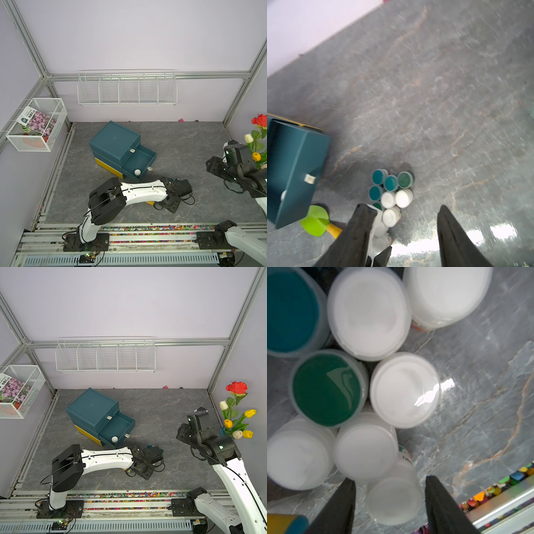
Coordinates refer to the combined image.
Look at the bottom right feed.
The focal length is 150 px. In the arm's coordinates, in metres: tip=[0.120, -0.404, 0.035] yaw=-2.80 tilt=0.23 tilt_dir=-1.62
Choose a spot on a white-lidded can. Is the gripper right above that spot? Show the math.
White-lidded can: at (394, 500)
Going straight down, the gripper lands at: (388, 483)
Gap right in the image ≈ 0.003 m
Gap up in the image ≈ 0.001 m
Image right, in the arm's axes = (cos(yaw), sin(yaw)) = (cos(-2.80), sin(-2.80)) = (-0.942, -0.335)
Image up, in the arm's axes = (-sin(yaw), cos(yaw)) = (0.335, -0.942)
Move = gap right × image right + gap up × image up = 0.003 × (-0.942, -0.335) + 0.001 × (0.335, -0.942) = (-0.002, -0.002) m
Goal = tip + move = (0.120, -0.404) + (-0.002, -0.002) = (0.118, -0.406) m
Length of the move = √((-0.002)² + (-0.002)²) = 0.003 m
Lined up (within 0.02 m)? 0.003 < 0.02, so yes
